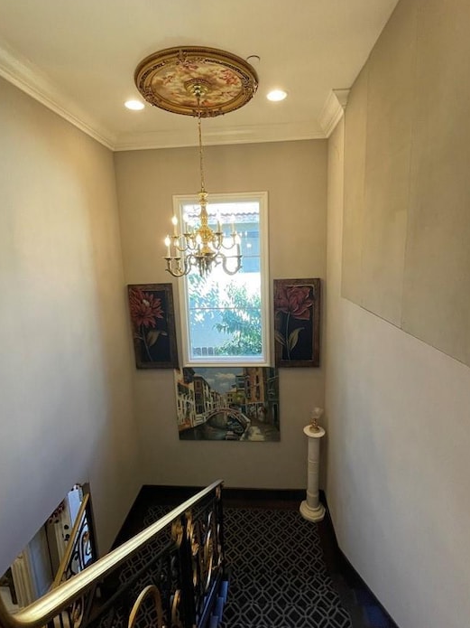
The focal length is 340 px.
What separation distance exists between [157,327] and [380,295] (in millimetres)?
2383

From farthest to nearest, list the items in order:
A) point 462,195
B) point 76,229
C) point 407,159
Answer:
point 76,229 → point 407,159 → point 462,195

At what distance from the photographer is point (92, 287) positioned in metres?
2.86

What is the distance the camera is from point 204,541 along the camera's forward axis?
7.05 feet

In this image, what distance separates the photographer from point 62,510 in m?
2.61

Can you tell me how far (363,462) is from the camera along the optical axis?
2.27 metres

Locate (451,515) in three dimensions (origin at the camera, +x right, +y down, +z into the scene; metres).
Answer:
(0.78, 0.72, 1.24)

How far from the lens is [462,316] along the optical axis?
1049 mm

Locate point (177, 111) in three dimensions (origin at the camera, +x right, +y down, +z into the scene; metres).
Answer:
(-0.41, -1.44, 2.37)

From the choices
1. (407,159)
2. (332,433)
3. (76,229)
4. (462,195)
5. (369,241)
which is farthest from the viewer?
(332,433)

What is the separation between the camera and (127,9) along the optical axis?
1.48m

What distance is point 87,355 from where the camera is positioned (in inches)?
109

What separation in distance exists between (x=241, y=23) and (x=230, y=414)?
3.23 meters

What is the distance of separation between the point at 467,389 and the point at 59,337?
92.7 inches

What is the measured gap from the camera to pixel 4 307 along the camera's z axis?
1.86m

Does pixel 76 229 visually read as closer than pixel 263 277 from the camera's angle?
Yes

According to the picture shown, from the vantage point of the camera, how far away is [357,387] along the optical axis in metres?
2.34

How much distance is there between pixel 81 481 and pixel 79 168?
2421 mm

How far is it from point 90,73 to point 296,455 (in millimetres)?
3765

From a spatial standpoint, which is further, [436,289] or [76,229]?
[76,229]

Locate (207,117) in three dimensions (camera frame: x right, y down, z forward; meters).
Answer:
(-0.21, -1.51, 2.58)

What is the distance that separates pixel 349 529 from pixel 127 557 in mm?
2220

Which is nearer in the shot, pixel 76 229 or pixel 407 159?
pixel 407 159
